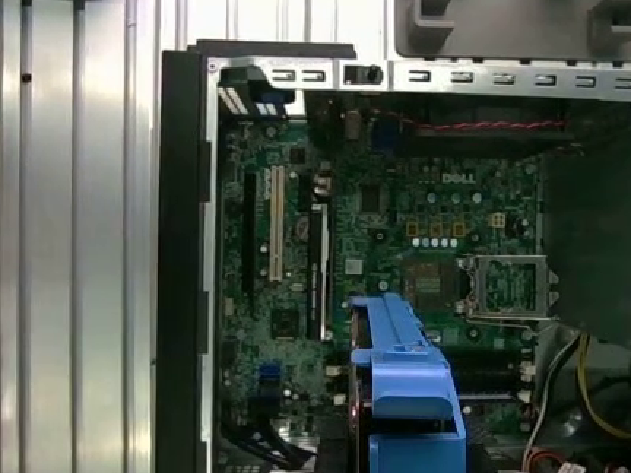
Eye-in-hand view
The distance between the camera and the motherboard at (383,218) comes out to 44.8 cm.
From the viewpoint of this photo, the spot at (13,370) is 47.2 cm away.
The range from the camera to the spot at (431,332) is 44.6 cm.
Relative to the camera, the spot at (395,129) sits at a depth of 41.5 cm.
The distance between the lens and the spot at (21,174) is 47.1 cm.
